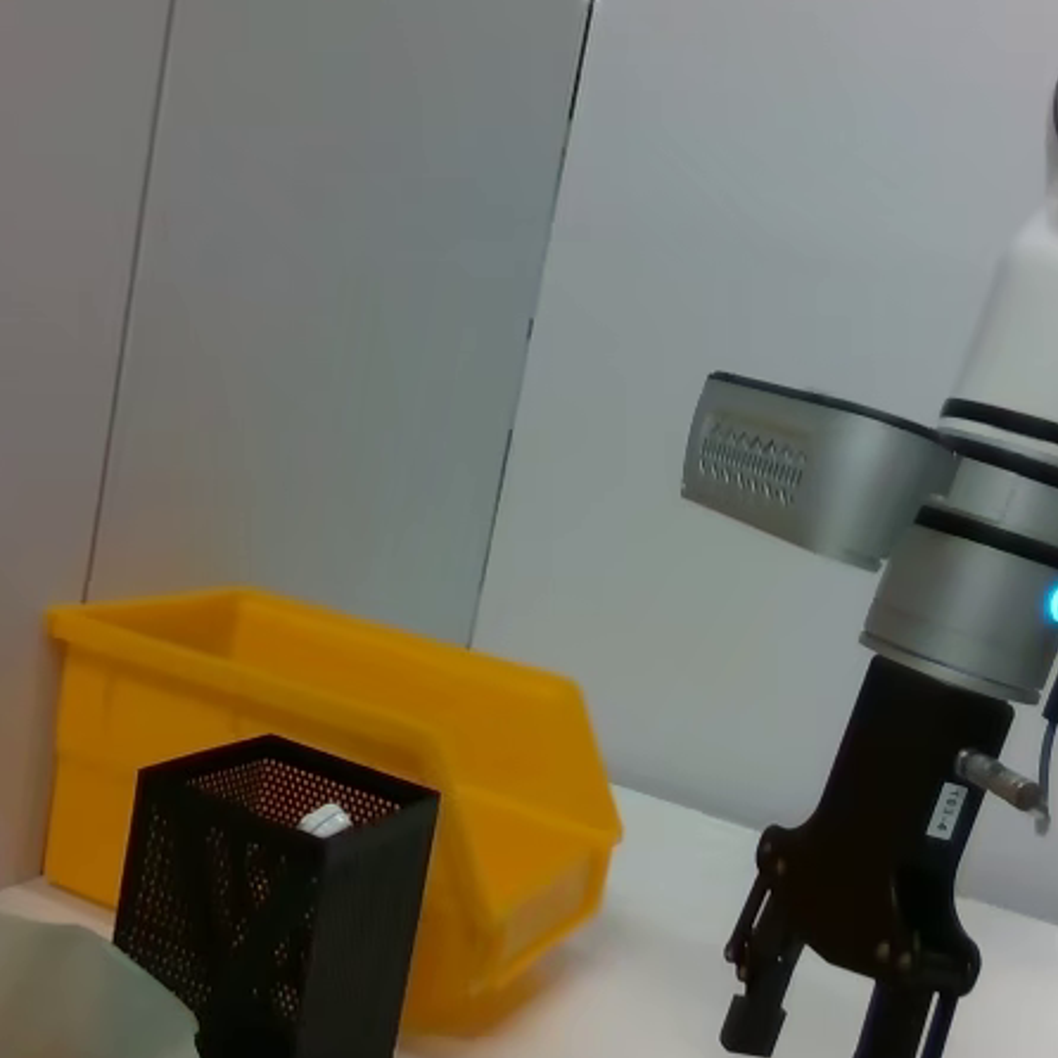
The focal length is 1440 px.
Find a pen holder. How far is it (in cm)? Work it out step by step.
Location: (276, 928)
Edge pixels: (119, 900), (410, 953)
Size in the image = √((410 − 119)² + (953 − 900)²) = 296 px
Physical size ≈ 9.6 cm
Distance = focal length × physical size ÷ size in the image = 1440 × 9.6 ÷ 296 = 46.7 cm
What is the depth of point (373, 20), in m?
0.71
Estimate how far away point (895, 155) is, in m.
0.87
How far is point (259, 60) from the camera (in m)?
0.63
